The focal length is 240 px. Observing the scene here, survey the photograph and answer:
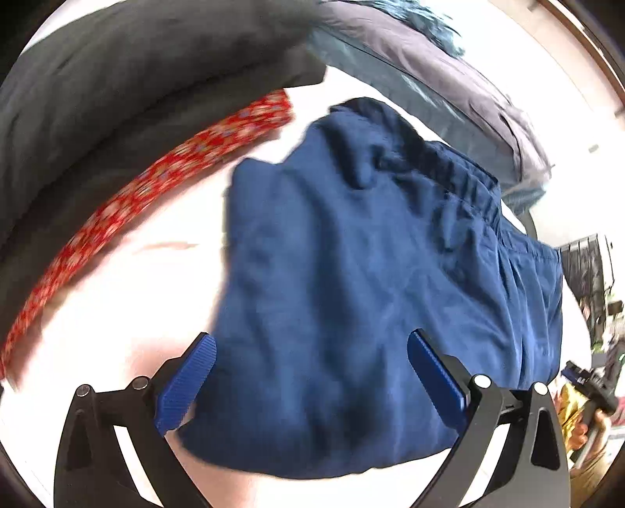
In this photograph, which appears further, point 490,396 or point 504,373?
point 504,373

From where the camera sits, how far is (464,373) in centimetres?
6.6

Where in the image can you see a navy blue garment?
(352, 274)

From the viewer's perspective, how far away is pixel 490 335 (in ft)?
0.62

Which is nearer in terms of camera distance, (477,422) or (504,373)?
(477,422)

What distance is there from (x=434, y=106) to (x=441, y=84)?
95 mm

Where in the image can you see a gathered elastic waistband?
(461, 184)

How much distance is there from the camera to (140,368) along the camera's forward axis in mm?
155

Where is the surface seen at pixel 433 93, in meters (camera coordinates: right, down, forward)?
(0.442, -0.616, 0.636)

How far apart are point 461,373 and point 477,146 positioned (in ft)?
2.99

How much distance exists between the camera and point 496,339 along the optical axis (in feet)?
0.61

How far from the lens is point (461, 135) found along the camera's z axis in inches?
26.07

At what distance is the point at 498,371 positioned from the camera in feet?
0.58

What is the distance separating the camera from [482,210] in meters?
0.25

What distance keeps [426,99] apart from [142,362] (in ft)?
3.41

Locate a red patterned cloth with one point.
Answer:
(164, 176)

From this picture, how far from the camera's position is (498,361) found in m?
0.18

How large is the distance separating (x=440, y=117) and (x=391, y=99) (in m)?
0.22

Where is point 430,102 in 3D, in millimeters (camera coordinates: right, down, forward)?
(441, -594, 670)

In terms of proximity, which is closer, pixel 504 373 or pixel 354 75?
pixel 504 373
